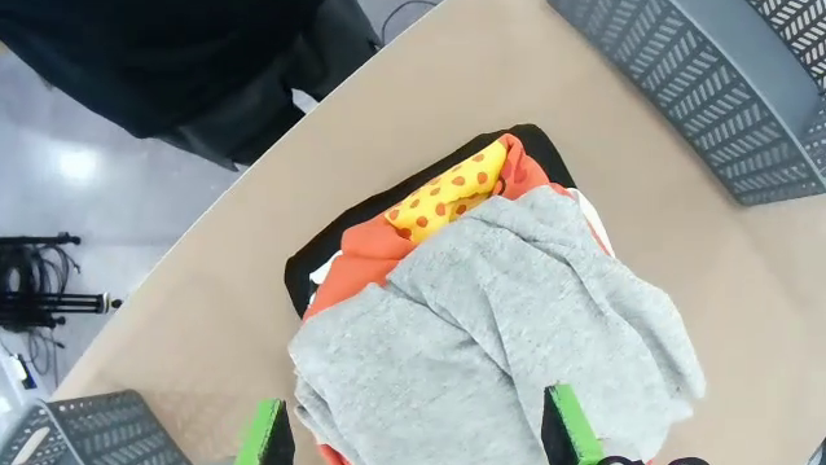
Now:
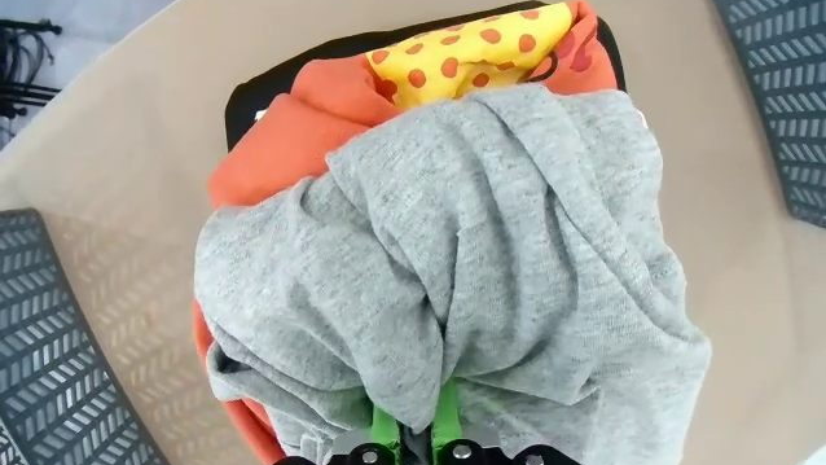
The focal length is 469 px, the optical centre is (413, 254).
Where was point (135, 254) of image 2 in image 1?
[232, 409]
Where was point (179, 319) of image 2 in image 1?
hidden
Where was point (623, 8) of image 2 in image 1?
[548, 107]
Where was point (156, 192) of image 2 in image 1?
[239, 355]
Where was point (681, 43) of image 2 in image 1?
[602, 114]
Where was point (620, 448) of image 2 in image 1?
[623, 411]
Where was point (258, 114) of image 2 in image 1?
[313, 274]
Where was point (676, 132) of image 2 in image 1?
[622, 185]
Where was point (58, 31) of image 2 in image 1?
[78, 241]
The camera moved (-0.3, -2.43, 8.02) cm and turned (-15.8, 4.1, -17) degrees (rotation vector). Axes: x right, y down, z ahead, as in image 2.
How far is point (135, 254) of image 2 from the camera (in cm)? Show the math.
In image 1: (232, 409)
Lens distortion: too large to triangulate
Depth by eye ≈ 29.4 cm
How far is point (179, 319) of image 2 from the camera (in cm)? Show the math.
In image 1: hidden, so can't triangulate
Depth by eye ≈ 30.2 cm
